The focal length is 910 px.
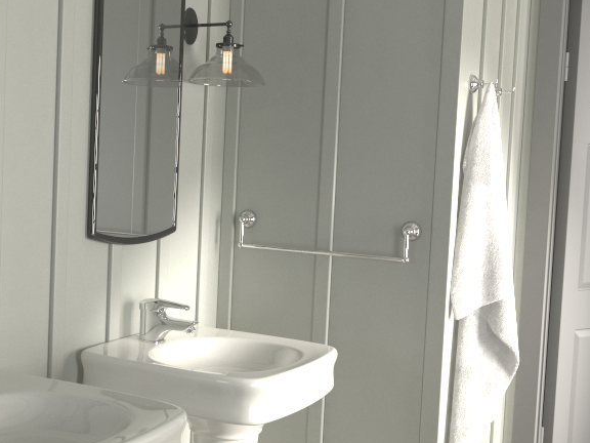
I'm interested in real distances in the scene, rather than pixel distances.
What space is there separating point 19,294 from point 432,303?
4.01ft

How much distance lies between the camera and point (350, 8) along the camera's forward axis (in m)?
2.80

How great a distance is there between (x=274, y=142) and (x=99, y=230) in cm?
77

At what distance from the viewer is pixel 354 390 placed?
283 cm

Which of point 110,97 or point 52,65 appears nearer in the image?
point 52,65

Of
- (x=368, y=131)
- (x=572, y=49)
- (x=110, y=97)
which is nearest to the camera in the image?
(x=110, y=97)

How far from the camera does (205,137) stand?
284cm

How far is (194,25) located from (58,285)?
95 cm

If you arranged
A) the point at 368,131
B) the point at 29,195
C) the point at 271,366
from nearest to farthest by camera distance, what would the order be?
the point at 29,195
the point at 271,366
the point at 368,131

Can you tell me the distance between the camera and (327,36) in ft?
9.29

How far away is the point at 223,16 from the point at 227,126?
35 cm

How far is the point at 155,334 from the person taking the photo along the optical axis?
2.48 metres

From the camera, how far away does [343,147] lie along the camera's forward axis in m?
2.82

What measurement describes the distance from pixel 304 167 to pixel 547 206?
1.16 metres

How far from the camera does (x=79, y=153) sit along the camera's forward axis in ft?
7.48

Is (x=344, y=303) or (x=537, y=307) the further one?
(x=537, y=307)

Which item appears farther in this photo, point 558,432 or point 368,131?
point 558,432

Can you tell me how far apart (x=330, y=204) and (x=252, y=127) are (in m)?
0.37

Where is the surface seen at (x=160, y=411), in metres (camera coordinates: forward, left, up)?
(1.79, 0.27, -0.38)

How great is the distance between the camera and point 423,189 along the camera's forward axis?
107 inches

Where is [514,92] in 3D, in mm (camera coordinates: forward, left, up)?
(3372, -790, 465)

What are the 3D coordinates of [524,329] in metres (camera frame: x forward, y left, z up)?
(3.61, -0.88, -0.42)

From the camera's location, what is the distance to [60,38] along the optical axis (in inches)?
85.4
